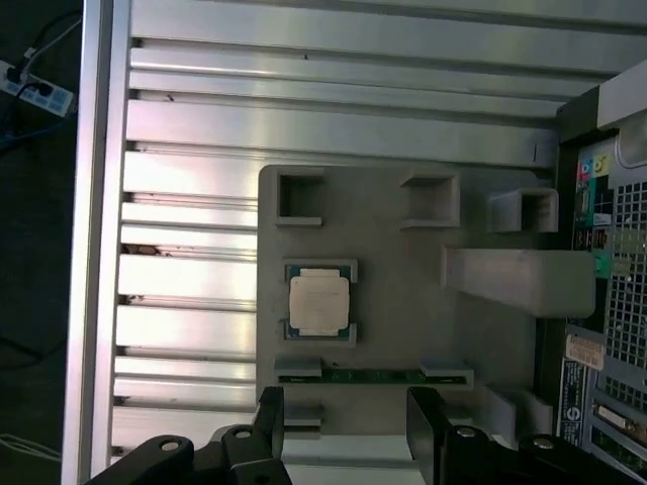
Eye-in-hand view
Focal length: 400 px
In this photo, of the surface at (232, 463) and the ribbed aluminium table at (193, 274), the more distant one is the ribbed aluminium table at (193, 274).
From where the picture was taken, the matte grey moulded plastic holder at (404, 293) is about 31 centimetres away.
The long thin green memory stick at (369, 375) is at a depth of 30 centimetres.
